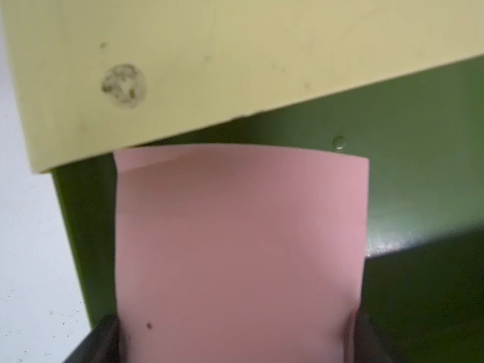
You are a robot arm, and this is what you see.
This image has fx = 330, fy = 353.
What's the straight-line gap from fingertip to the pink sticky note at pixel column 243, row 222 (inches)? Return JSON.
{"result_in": 1.4}
